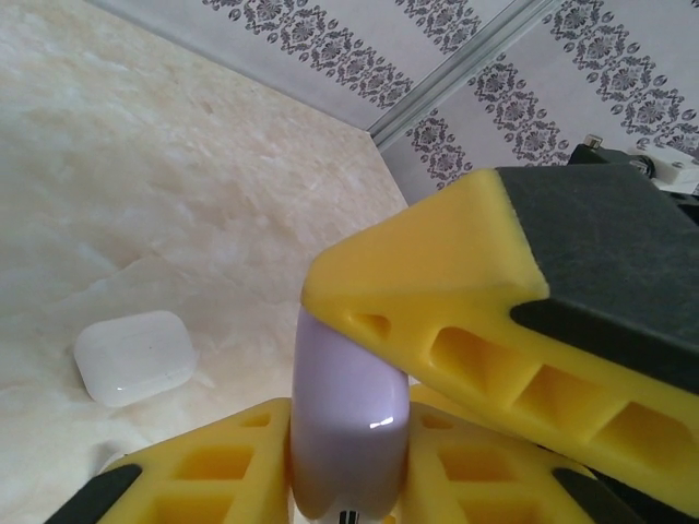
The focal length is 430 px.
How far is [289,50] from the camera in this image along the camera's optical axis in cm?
55.4

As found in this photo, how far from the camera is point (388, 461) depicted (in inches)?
2.70

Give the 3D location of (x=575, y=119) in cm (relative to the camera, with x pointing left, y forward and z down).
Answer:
(-34.0, 62.2, -21.3)

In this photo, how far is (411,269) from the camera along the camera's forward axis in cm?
6.5

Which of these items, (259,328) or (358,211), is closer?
(259,328)

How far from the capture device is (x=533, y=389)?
6.2 centimetres

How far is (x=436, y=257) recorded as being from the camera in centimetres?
6.4

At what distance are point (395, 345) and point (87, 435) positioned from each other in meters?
0.20

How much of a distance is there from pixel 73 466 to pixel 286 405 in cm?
16.5

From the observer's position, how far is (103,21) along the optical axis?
1.208 feet

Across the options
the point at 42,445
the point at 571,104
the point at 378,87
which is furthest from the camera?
the point at 378,87

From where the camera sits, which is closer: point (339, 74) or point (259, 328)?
point (259, 328)

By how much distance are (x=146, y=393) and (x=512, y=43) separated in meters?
0.72

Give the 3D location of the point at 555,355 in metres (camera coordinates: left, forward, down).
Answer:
(-0.028, 0.055, 0.012)

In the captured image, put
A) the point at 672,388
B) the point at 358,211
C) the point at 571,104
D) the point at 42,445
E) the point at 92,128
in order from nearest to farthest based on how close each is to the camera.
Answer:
1. the point at 672,388
2. the point at 42,445
3. the point at 92,128
4. the point at 358,211
5. the point at 571,104

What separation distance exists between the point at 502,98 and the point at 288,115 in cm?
36.1

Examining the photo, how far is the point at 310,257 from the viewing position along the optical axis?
416 millimetres

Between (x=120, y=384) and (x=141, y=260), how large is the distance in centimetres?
9.2

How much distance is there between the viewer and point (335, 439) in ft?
0.22

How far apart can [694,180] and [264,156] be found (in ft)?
1.24

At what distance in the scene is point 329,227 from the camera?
0.47 m

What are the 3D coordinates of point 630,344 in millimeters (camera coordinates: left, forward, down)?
(-34, 50, 9)

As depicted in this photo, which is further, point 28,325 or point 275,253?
point 275,253
